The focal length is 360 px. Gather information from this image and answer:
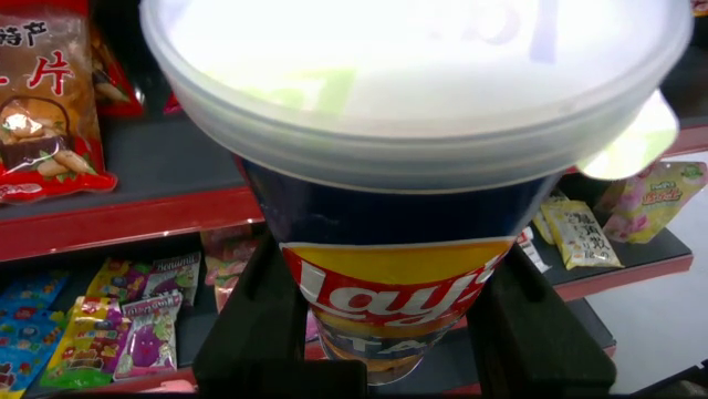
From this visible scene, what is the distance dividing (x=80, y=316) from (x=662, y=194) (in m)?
1.218

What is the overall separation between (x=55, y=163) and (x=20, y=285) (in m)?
0.596

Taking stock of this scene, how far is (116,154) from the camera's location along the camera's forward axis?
1.293 feet

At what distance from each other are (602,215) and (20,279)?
4.280 feet

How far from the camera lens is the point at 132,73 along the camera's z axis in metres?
0.479

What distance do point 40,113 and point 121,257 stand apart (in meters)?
0.531

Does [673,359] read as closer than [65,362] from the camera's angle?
No

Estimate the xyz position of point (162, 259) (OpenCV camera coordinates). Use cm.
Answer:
(-42.7, 12.4, 78.9)

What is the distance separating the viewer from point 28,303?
69.5cm

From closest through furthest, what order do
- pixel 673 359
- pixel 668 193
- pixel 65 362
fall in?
pixel 65 362 → pixel 668 193 → pixel 673 359

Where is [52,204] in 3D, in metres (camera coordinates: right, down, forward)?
(-0.287, 0.001, 0.337)

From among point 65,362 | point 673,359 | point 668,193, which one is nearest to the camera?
point 65,362

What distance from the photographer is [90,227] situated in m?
0.338

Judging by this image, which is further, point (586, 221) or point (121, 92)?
point (586, 221)

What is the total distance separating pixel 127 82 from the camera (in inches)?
18.16

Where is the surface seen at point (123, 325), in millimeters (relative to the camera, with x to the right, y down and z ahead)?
(-429, 224, 657)

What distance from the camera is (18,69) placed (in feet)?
1.144

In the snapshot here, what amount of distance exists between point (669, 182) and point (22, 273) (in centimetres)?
138.4

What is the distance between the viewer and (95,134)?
37.8cm

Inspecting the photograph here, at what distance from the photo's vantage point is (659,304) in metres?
1.334

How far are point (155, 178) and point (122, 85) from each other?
182mm

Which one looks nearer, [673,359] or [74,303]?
[74,303]

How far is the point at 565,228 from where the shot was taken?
844 mm
